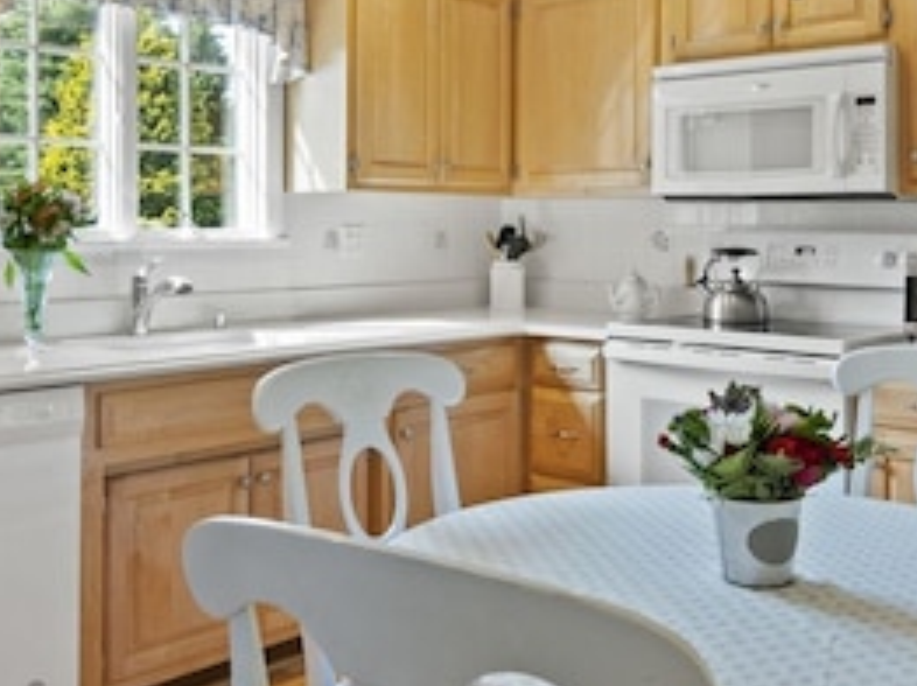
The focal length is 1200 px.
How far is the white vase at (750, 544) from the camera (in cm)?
163.1
